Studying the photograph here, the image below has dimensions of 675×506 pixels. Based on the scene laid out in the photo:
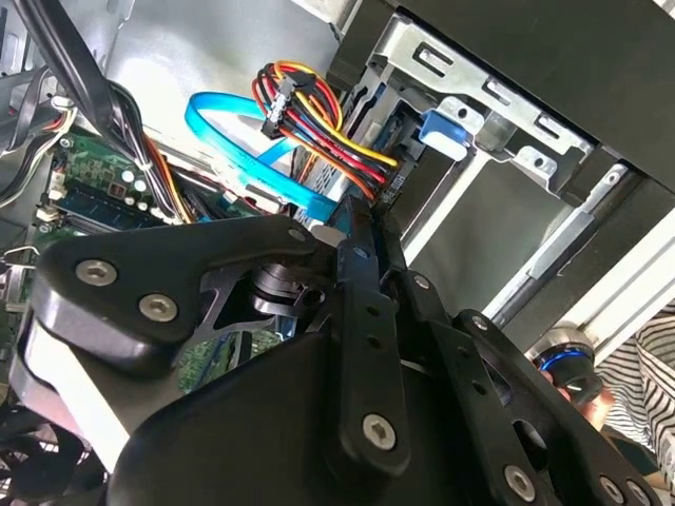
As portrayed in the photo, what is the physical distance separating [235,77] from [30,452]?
315mm

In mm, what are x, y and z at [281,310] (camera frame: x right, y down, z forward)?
(-14, 15, 107)

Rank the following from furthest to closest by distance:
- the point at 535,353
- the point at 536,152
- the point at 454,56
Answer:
the point at 535,353, the point at 536,152, the point at 454,56

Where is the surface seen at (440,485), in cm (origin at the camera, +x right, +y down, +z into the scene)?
(1.7, 3.8, 6.7)

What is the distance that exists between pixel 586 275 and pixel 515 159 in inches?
2.12

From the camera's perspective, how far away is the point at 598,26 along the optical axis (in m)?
0.115

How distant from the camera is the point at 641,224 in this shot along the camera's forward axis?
5.86 inches

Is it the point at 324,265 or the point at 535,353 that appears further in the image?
the point at 535,353

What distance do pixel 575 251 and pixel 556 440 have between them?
0.088 m

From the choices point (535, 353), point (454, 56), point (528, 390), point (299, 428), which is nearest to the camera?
point (299, 428)

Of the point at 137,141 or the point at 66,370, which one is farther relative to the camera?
the point at 137,141

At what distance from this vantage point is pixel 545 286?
0.531 ft

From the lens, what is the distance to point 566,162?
0.481 feet

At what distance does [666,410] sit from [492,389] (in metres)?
0.726

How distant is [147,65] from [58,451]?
0.295 meters

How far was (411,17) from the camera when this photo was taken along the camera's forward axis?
4.53 inches

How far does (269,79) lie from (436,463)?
0.447 feet

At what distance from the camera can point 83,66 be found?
0.521 ft

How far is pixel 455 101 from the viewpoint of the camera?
0.137m

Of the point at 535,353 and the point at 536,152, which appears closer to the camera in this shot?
the point at 536,152

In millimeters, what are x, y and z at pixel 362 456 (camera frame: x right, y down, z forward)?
(4, 29, 59)

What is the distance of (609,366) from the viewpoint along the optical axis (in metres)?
0.689

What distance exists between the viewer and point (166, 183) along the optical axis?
0.237 m
